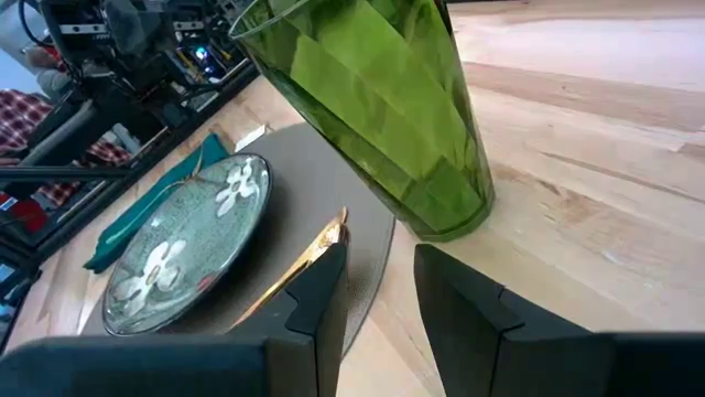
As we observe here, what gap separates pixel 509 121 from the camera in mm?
258

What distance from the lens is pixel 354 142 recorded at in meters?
0.160

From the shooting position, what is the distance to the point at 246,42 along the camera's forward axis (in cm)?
13.2

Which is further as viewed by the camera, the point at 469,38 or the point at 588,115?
the point at 469,38

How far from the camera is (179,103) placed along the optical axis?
640mm

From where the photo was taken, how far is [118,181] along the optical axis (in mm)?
618

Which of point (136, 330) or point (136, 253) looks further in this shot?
point (136, 253)

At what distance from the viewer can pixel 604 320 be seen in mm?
154

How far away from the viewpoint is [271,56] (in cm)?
13.1

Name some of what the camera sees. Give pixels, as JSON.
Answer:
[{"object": "glass", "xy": [375, 99]}]

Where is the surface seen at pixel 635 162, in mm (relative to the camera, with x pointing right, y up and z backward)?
(155, 20, -192)

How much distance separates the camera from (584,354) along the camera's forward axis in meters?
0.042

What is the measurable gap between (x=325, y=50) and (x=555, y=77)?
8.44 inches

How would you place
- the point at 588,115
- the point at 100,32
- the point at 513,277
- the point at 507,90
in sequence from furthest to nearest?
the point at 100,32
the point at 507,90
the point at 588,115
the point at 513,277

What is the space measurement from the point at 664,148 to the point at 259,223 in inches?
10.88

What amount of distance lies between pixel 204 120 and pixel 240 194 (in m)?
0.344

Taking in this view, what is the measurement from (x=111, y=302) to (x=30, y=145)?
0.670 m

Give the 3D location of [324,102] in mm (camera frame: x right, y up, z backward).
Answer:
(-10, 39, -143)
